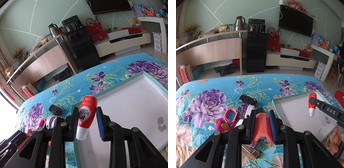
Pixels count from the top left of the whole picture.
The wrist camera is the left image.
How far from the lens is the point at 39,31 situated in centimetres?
115.8

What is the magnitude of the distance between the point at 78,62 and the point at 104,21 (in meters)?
1.027

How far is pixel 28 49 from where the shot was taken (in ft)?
4.250

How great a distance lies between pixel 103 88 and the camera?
29.5 cm

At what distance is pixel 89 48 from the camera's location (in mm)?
1147

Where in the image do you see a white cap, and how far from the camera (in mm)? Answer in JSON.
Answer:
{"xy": [82, 133], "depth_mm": 103}

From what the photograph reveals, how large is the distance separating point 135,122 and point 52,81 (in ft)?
5.605

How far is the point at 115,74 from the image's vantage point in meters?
0.319

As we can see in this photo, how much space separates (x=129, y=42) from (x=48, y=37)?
1.407 m

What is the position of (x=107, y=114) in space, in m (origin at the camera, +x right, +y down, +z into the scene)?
(0.068, 0.087, 0.209)

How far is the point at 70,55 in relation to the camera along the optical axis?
3.908 ft

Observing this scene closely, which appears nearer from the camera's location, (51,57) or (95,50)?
(95,50)

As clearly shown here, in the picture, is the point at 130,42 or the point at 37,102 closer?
the point at 37,102

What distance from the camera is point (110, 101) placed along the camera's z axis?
0.238m

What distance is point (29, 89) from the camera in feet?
4.161

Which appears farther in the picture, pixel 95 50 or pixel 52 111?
pixel 95 50

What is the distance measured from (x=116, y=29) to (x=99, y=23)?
0.418 m

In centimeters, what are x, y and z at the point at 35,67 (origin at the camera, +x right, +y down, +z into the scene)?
(-99.6, -34.4, 139.1)
